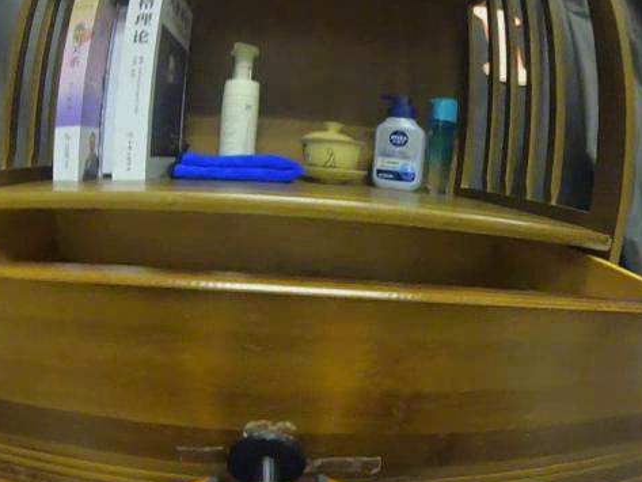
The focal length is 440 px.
Is the white-and-blue pump bottle seen at (x=399, y=147) nearer the camera than the spot at (x=130, y=440), or is it the reverse? Answer: The spot at (x=130, y=440)
what depth is the folded blue cloth seen at (x=236, y=169) at Answer: 447 mm
Of the wooden drawer seen at (x=269, y=372) and the white pump bottle seen at (x=240, y=102), which is a longer way from the camera? Answer: The white pump bottle
What distance separates the small lidded pot seen at (x=334, y=152) from the camera? Answer: 500 mm
I'd like the distance from the camera to the spot at (x=539, y=227). Answer: 299 mm
In this photo, does the spot at (x=253, y=471) lie less than 60 mm from the point the shot was taken from? True or false? Answer: False
In terms of distance from the camera, does the spot at (x=29, y=274) exceed the spot at (x=73, y=131)? True or false? Answer: False
Say whether the spot at (x=23, y=432) is located less than 84 mm from the camera that shot this. True or false? Answer: False
